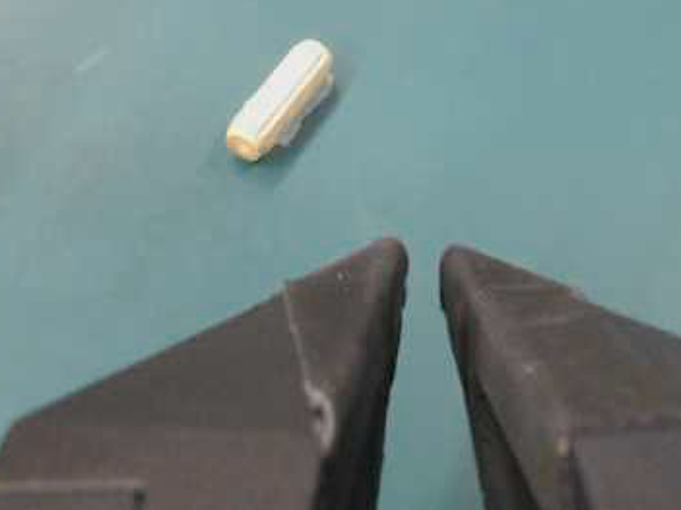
Guess how far the rod is from the lens. Use millimeters. Just the number.
204

How far does pixel (49, 367) lie from the point of view of this shot, in millimeters? Just the number.
184

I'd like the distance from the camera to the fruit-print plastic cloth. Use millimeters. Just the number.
no fruit-print plastic cloth visible

Where along the depth axis is pixel (449, 423), counting from the camera, in millimeters? Just the number.
189

